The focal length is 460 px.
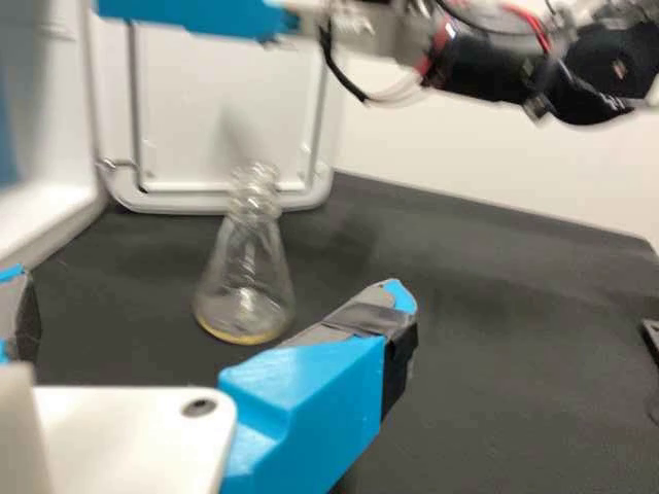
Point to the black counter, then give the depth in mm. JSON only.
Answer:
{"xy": [494, 309], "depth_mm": 465}

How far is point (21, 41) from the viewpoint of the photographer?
17.65 inches

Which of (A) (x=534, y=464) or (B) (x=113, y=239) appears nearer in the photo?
(A) (x=534, y=464)

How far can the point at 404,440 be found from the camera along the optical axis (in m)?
0.299

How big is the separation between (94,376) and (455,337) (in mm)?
288

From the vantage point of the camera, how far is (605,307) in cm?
50.3

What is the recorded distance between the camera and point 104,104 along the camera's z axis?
1.573 feet

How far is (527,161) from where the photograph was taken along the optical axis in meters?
0.728

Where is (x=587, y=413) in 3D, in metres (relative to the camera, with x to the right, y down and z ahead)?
(0.193, 0.122, 0.348)

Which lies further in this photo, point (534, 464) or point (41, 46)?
point (41, 46)

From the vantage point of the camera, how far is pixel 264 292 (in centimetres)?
36.2

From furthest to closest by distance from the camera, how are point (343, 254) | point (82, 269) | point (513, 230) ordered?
point (513, 230)
point (343, 254)
point (82, 269)

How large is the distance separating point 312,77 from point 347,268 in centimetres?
23.6

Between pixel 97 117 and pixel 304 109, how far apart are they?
23.0 cm

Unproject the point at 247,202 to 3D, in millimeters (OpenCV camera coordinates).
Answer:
(-58, -34, 334)

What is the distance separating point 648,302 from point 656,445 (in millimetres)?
252

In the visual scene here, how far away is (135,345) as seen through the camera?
344mm

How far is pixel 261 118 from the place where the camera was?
0.554m
